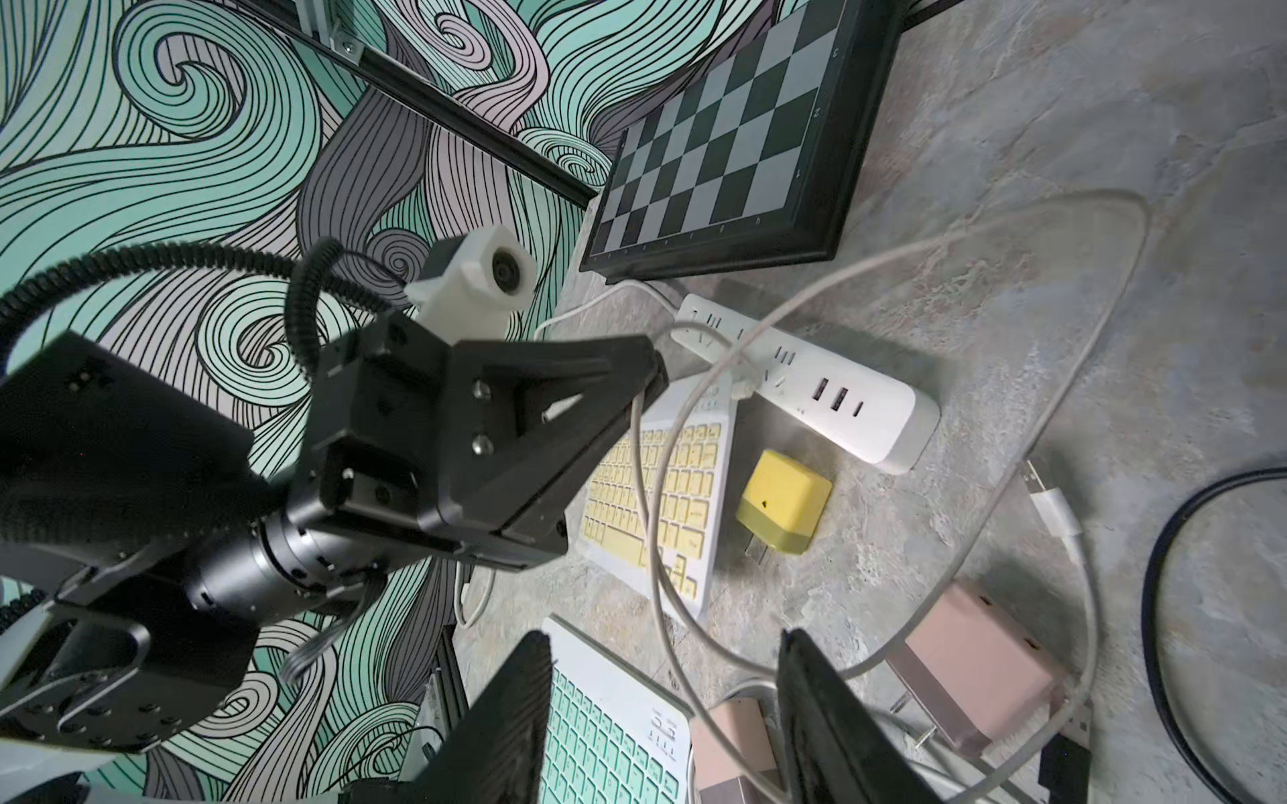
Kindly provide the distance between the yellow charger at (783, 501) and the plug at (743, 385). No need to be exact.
around 3 inches
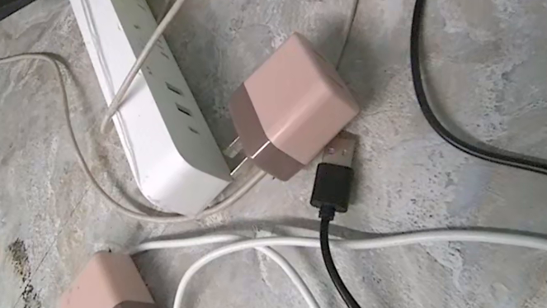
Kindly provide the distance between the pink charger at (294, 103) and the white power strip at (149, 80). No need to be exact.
around 3 inches
